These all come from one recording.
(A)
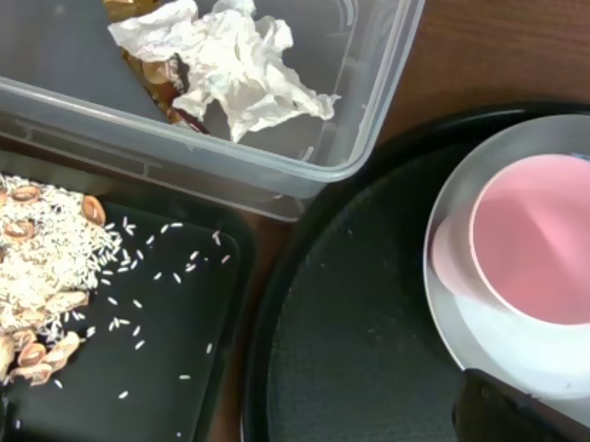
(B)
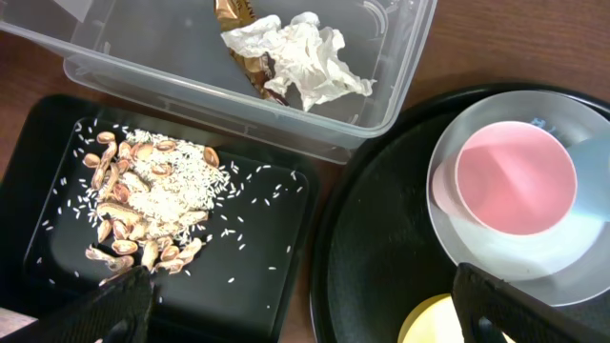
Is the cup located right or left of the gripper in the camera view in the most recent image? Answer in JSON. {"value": "right"}
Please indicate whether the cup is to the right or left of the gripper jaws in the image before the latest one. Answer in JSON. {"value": "right"}
